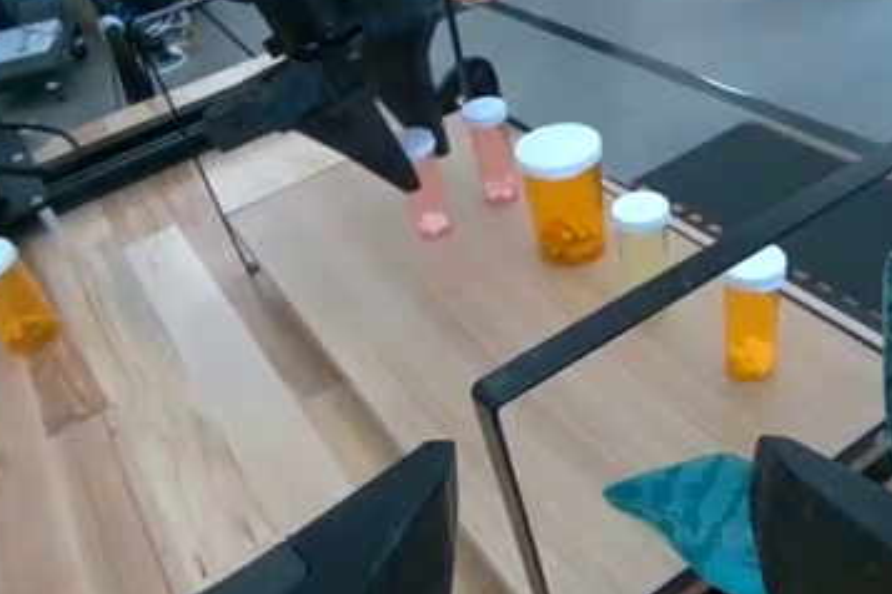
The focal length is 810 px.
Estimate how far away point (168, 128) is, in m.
0.768
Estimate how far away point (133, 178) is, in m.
0.720
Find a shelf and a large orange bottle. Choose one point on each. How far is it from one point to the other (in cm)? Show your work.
Shelf: pixel (470, 310), depth ≈ 43.5 cm
Large orange bottle: pixel (560, 198), depth ≈ 41.9 cm
Difference across the image ≈ 7.5 cm
Depth difference = 43.5 − 41.9 = 1.6 cm
Straight-line distance = √(difference across the image² + depth difference²) = √(7.5² + 1.6²) = 7.7 cm
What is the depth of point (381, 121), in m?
0.424
